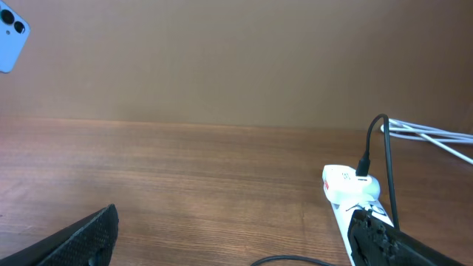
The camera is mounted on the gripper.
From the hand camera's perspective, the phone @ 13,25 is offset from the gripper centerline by 2.7 in up.
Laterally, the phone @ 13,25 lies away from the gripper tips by 8.5 in to the left.
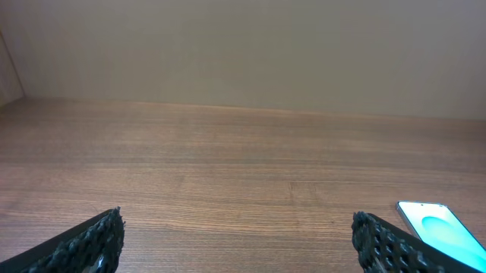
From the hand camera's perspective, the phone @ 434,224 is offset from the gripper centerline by 6.7 in down.
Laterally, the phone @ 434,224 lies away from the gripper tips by 9.8 in to the right.
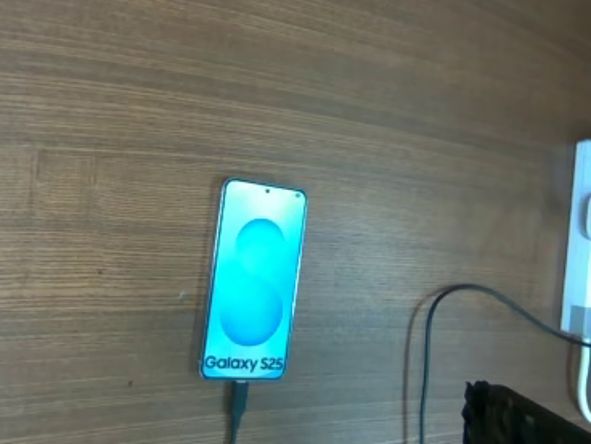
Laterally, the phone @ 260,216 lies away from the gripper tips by 0.8 in to the right.
